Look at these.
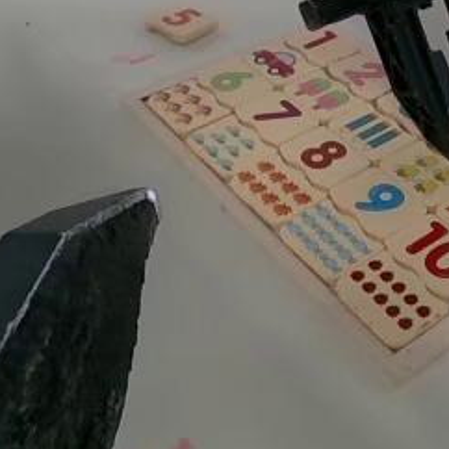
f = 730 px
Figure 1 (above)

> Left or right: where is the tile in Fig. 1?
right
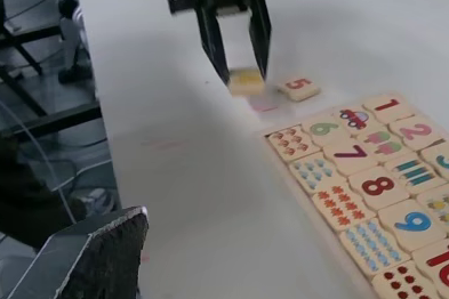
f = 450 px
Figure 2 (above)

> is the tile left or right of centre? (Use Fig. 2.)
right
